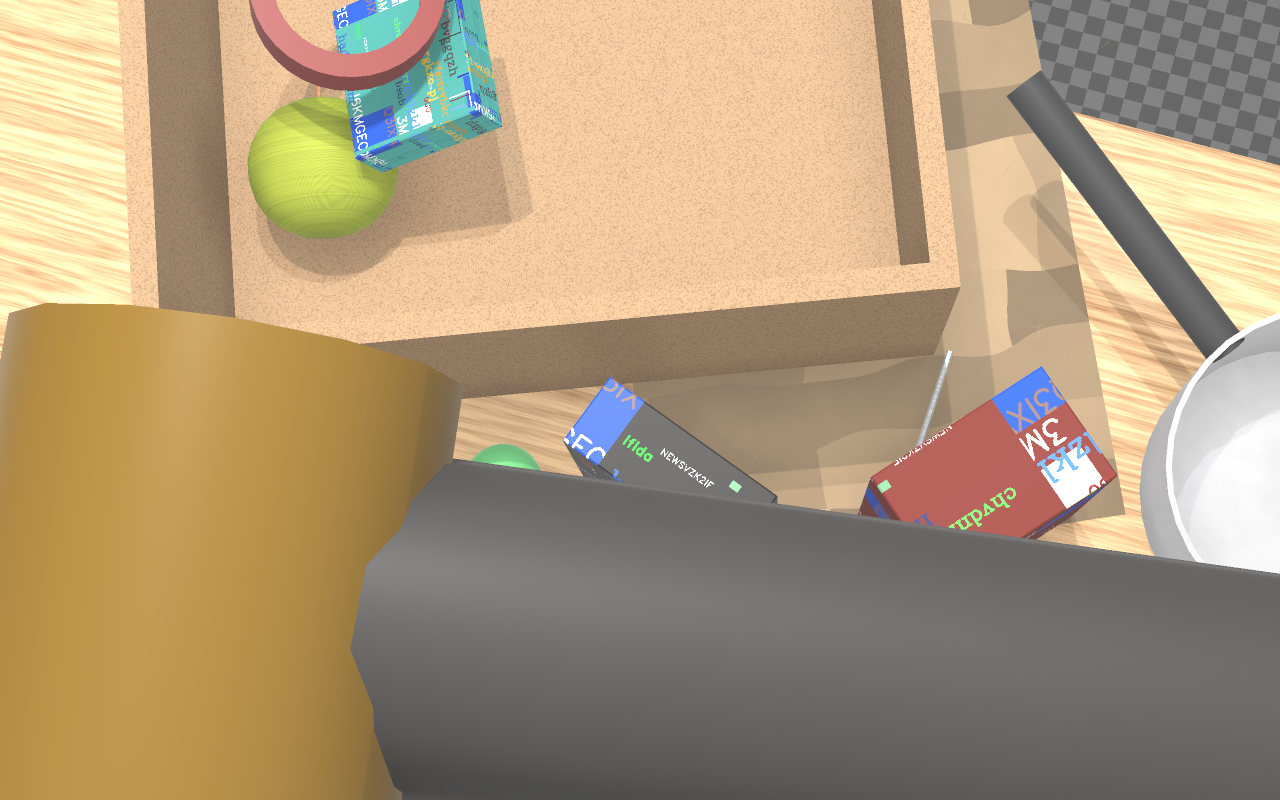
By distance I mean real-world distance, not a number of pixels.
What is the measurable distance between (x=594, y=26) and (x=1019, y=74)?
0.242 meters

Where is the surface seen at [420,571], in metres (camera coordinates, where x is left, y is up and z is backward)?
(0.046, -0.036, -0.464)

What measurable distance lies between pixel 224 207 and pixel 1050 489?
49.5 centimetres

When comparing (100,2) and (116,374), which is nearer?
(116,374)

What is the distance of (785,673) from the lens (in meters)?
0.476

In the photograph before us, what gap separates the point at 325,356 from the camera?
1.498ft

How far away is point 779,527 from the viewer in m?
0.497

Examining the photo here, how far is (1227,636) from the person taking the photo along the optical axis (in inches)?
19.80

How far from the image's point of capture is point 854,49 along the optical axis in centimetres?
126.4

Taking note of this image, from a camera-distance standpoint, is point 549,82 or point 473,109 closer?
point 473,109

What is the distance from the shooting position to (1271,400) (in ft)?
3.991

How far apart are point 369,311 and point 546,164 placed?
0.130 meters

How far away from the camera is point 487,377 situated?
118.9 cm

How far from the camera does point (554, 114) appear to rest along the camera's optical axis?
1267 mm

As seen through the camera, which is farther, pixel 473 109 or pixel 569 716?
pixel 473 109

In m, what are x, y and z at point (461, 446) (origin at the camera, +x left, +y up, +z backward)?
(0.099, -0.026, -1.241)

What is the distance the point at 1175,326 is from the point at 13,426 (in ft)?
2.878
